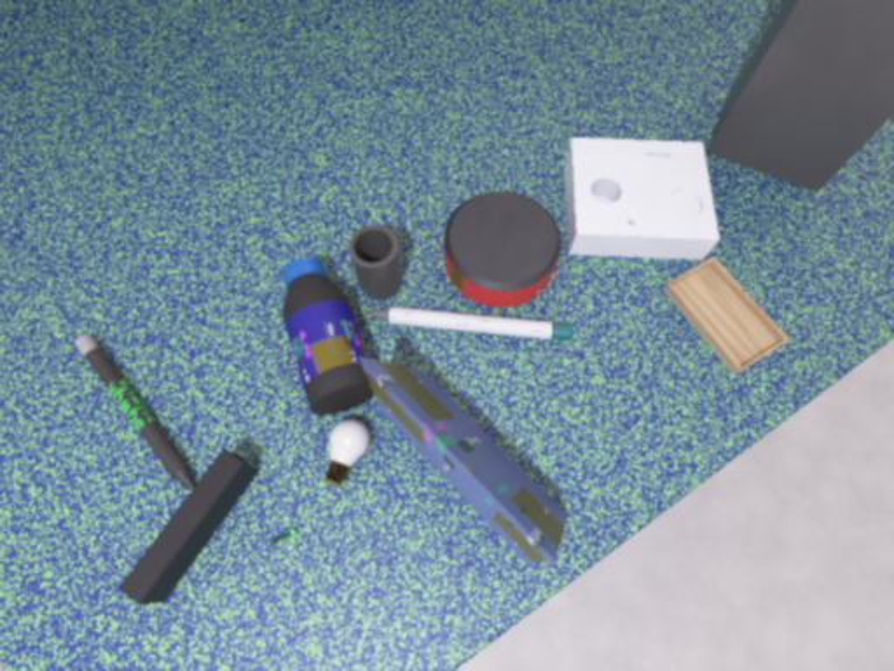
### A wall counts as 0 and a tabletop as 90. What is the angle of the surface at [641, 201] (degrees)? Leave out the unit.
90

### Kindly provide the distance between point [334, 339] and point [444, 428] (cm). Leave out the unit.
10

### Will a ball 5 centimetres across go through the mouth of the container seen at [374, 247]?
No

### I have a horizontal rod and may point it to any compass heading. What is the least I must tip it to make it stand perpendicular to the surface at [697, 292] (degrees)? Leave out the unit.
90

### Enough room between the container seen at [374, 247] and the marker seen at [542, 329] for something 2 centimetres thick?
No

